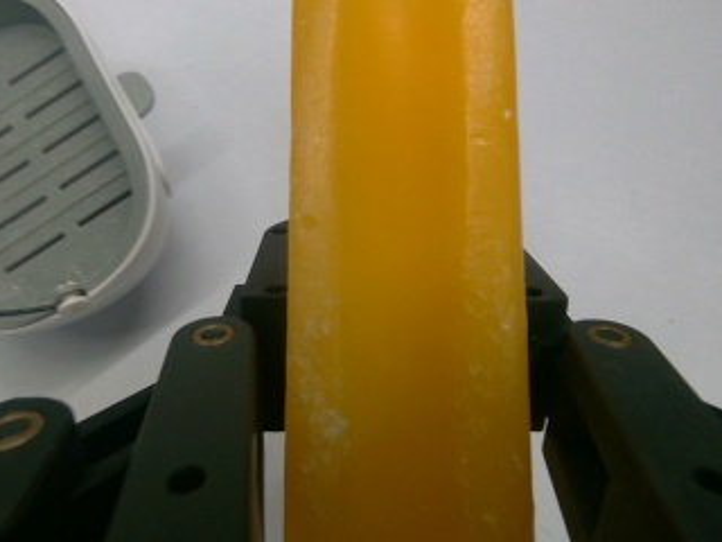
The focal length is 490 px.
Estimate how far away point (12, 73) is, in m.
0.186
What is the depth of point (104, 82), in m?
0.170
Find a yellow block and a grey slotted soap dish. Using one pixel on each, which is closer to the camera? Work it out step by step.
Yellow block: at (409, 461), depth ~ 6.8 cm
Grey slotted soap dish: at (21, 188), depth ~ 17.9 cm
Compare the depths: 6.8 < 17.9
Answer: yellow block
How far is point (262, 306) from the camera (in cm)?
8.5
